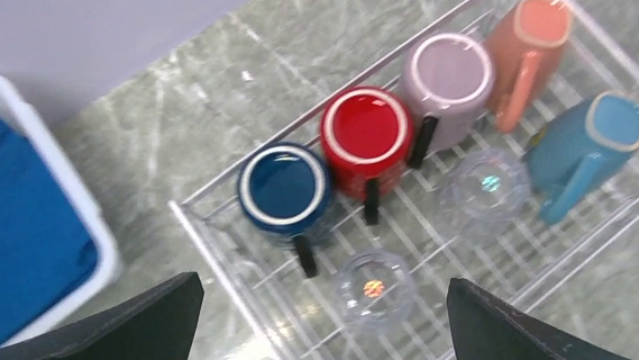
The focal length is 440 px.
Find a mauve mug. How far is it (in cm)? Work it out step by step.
Location: (448, 75)
Edge pixels: (439, 34), (455, 145)
Apparent size = √((455 - 439)² + (145 - 34)²) = 112 px
True size ≈ 10.8 cm
Depth = focal length × true size / apparent size = 440 × 10.8 / 112 = 42.4 cm
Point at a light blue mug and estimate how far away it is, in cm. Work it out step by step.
Location: (587, 143)
Edge pixels: (555, 118), (606, 179)
Apparent size = √((606 - 555)² + (179 - 118)²) = 80 px
True size ≈ 7.2 cm
Depth = focal length × true size / apparent size = 440 × 7.2 / 80 = 39.6 cm
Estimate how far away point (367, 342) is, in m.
0.477
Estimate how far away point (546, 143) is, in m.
0.415
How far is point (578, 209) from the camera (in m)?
0.499
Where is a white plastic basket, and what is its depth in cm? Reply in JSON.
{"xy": [1, 98], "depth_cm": 43.8}
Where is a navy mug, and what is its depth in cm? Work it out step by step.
Location: (283, 180)
Edge pixels: (266, 233), (327, 169)
Apparent size = √((327 - 266)² + (233 - 169)²) = 88 px
True size ≈ 7.6 cm
Depth = focal length × true size / apparent size = 440 × 7.6 / 88 = 38.0 cm
